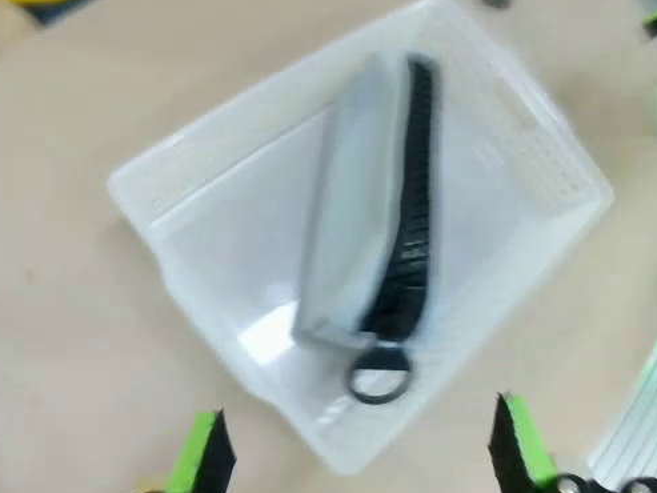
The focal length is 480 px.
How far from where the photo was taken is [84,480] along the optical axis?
10.40 inches

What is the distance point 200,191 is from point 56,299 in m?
0.128

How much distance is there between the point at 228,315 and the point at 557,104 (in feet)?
1.292

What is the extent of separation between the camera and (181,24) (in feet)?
1.232

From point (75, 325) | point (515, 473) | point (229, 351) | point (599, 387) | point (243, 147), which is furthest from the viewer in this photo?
point (599, 387)

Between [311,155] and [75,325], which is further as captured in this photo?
[311,155]

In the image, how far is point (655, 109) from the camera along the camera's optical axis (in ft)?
1.704

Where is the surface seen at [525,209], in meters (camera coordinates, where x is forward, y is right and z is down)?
(0.406, 0.176, -0.035)

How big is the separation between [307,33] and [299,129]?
10.2 centimetres

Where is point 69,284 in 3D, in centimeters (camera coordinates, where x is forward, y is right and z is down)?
(29.9, -17.8, 2.3)

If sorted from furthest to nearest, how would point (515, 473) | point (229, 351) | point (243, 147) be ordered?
1. point (243, 147)
2. point (229, 351)
3. point (515, 473)

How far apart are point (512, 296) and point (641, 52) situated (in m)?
0.524

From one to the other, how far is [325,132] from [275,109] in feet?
0.195

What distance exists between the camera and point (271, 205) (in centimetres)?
34.9

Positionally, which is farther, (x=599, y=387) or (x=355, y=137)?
(x=599, y=387)

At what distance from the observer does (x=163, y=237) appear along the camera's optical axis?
0.322 meters

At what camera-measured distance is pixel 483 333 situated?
0.896 ft

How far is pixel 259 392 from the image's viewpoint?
0.244 meters

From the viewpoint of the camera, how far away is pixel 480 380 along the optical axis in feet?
1.168

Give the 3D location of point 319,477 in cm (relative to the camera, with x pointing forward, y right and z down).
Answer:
(30.6, -0.7, 15.9)

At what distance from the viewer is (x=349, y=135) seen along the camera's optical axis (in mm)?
319

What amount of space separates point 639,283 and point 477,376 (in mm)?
229
